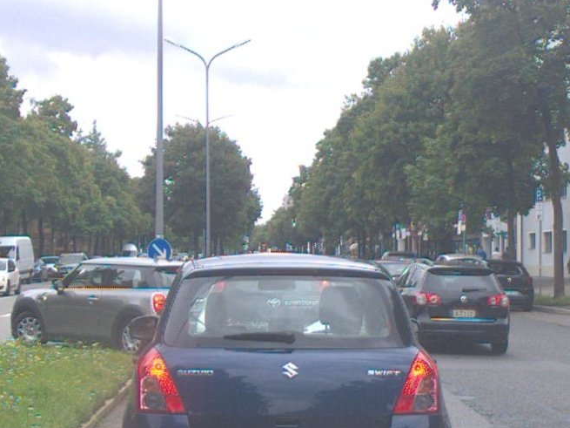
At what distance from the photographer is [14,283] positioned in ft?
181

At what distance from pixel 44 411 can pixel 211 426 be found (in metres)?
4.81

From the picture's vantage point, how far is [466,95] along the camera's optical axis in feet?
137

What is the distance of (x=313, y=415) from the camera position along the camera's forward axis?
21.9 feet

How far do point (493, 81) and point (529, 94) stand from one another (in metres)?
1.25

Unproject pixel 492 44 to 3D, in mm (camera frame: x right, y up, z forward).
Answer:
(6124, 4728, 41360)

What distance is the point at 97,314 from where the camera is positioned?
21.0 meters

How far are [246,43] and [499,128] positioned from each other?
21958 millimetres

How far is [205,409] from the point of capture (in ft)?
22.1

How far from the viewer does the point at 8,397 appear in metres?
10.7

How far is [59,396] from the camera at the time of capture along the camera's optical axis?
39.7ft

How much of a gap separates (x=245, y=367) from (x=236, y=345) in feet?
0.36

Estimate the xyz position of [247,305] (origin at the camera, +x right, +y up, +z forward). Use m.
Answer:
(-0.18, -0.43, 6.94)

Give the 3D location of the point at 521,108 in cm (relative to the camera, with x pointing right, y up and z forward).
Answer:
(677, 288, 4019)

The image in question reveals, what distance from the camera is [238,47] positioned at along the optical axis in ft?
208

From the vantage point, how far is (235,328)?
7132mm

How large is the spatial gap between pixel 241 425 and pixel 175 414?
1.06 feet
